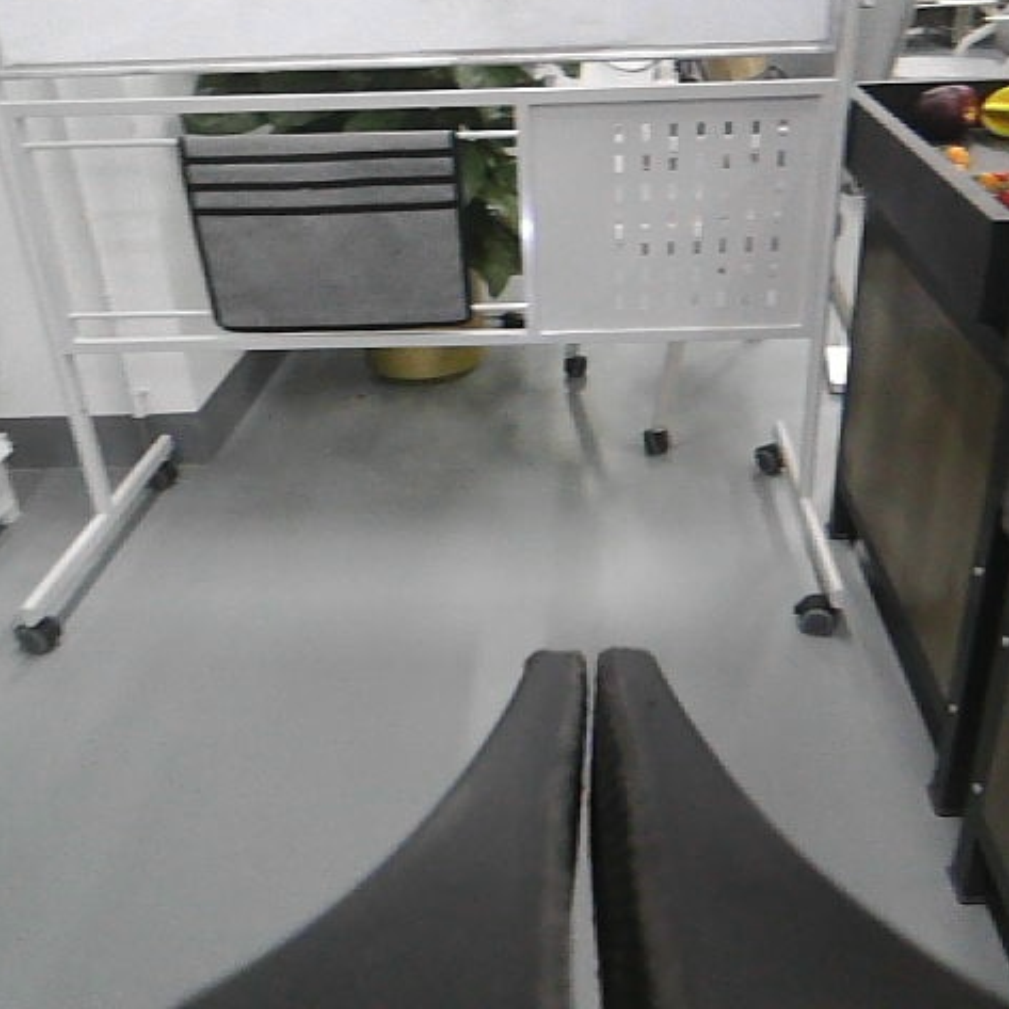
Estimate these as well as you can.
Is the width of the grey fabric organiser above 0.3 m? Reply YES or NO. YES
